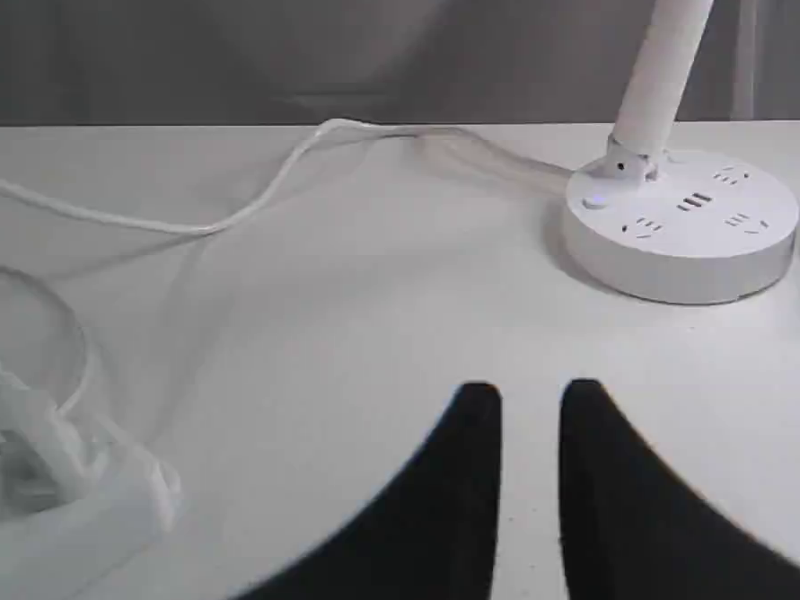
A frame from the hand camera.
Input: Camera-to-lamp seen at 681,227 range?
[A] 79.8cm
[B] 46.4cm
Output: [B]
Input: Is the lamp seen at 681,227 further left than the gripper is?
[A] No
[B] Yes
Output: [A]
